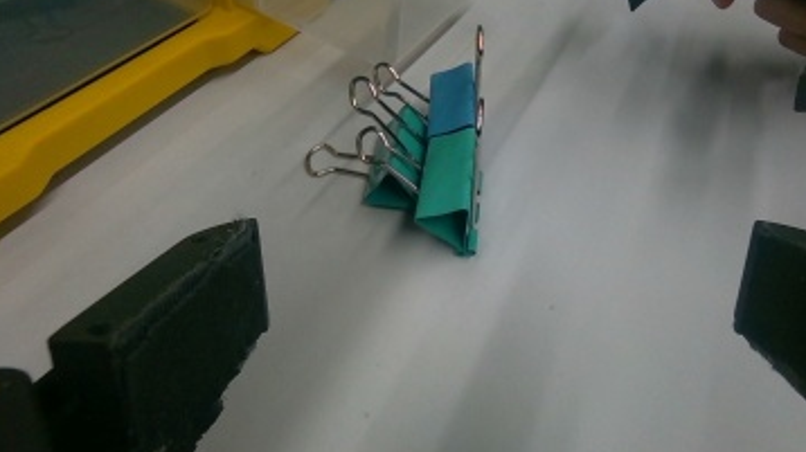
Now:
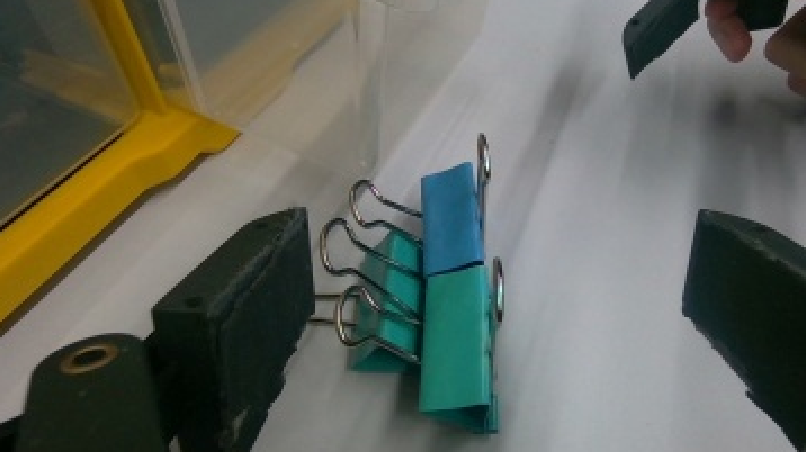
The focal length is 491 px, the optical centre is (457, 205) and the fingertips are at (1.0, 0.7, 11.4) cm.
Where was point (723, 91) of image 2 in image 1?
[716, 54]
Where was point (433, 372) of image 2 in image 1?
[427, 195]
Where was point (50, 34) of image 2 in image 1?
out of view
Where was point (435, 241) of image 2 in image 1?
[438, 115]
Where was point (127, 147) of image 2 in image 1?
[200, 30]
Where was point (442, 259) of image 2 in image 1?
[442, 126]
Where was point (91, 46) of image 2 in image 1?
out of view
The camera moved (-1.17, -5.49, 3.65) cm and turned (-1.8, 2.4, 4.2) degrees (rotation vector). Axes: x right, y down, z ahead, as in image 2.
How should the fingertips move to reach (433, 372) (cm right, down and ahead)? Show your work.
In image 1: (427, 195)
Lens distortion: small
Corrected for the turn = (427, 195) rotated by (1.8, -2.4, -4.2) degrees = (405, 182)
Shift in y = 182 - 372 = -190 px
Pixels from centre = 182 - 205 = -23 px
Depth = (focal length * move down - pixels from centre * move ahead) / shift = (491 * (-5.49) - (-23) * 3.65) / (-190) = (-2695.59 - (-83.95)) / (-190) = -2611.64 / (-190) = 13.7 cm
Right of the camera = (x - centre x) * depth / focal length = (433 - 457) * 13.7 / 491 = -0.7 cm
Down from the camera = (y - centre y) * depth / focal length = (372 - 205) * 13.7 / 491 = 4.7 cm
From the fingertips = (right, down, depth) - fingertips = (-0.7, 4.7, 13.7) - (1.0, 0.7, 11.4) = (-1.7, 4.0, 2.3) cm
Between the fingers? no
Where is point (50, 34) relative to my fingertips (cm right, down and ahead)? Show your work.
In image 1: out of view, so can't triangulate
Depth ≈ 13.4 cm
Right of the camera = (x - centre x) * depth / focal length = (50 - 457) * 13.4 / 491 = -11.1 cm
Down from the camera = (y - centre y) * depth / focal length = (34 - 205) * 13.4 / 491 = -4.7 cm
From the fingertips = (right, down, depth) - fingertips = (-11.1, -4.7, 13.4) - (1.0, 0.7, 11.4) = (-12.1, -5.4, 2.0) cm
Between the fingers? no
